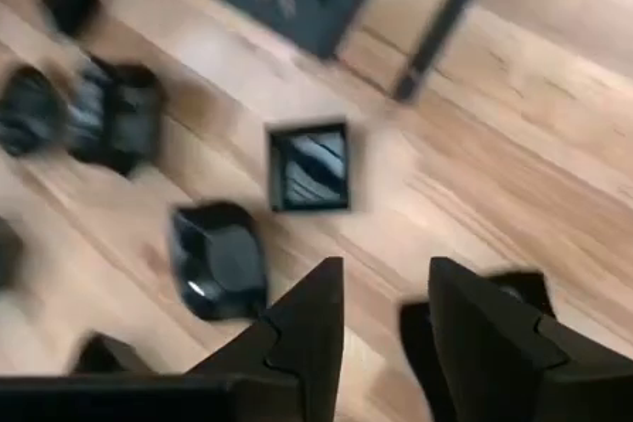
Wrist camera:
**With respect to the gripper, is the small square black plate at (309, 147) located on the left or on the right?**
Left.

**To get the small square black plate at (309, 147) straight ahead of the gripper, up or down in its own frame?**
Down.

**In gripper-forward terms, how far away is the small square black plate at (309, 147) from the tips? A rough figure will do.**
22cm.

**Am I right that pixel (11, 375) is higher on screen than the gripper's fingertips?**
No.

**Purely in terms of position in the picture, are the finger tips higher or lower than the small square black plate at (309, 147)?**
Lower.

